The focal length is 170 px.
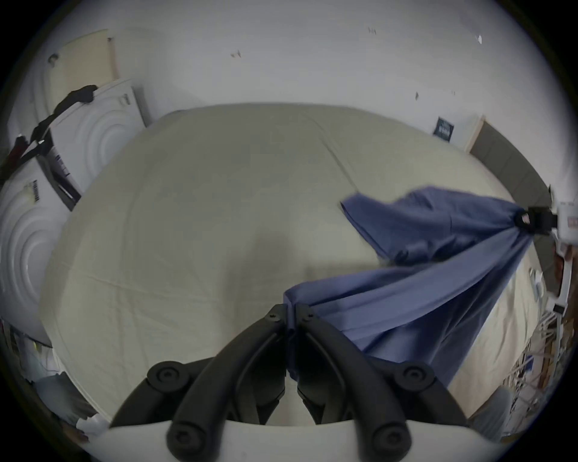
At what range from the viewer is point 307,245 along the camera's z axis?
22.2 cm

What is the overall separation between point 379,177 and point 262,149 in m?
0.27

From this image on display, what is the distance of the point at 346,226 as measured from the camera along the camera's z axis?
0.796 feet

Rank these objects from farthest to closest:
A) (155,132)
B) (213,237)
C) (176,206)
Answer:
(155,132)
(176,206)
(213,237)

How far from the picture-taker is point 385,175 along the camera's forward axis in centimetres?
32.9

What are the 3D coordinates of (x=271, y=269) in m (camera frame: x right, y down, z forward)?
(-0.022, 0.046, 0.202)

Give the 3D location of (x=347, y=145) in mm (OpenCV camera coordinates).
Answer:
(155, -229, 398)

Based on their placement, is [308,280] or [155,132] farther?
[155,132]

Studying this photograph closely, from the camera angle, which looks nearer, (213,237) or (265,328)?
(265,328)

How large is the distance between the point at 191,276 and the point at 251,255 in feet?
0.27

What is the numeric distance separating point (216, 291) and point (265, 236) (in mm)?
95

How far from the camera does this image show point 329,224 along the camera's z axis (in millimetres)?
242

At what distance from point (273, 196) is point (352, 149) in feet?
0.87

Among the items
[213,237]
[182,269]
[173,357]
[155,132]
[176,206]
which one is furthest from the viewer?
[155,132]

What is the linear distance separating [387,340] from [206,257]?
0.810 feet

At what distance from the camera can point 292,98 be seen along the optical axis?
70.0 cm

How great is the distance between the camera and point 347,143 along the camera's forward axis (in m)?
0.40

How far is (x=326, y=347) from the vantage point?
62mm

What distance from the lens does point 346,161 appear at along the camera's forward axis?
0.34m

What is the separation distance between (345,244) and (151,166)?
484mm

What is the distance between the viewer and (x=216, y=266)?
20.0 centimetres

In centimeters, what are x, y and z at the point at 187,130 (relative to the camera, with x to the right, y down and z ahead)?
(-34.8, -34.8, 45.2)

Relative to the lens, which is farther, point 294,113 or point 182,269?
point 294,113
